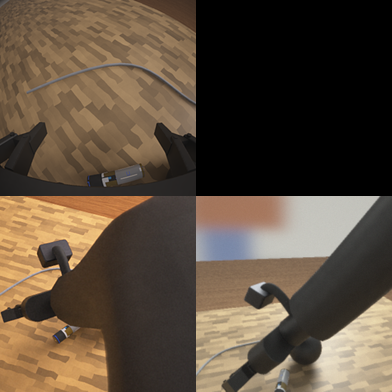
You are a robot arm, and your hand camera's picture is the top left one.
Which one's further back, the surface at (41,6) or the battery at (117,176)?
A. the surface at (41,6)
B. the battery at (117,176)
A.
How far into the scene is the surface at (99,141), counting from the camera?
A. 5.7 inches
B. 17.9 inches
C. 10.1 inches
A.
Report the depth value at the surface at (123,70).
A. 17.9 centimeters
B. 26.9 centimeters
A.
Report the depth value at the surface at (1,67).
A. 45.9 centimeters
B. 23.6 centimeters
B.
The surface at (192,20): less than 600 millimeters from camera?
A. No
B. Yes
A.
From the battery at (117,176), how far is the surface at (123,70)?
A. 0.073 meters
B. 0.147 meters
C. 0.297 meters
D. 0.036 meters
B.
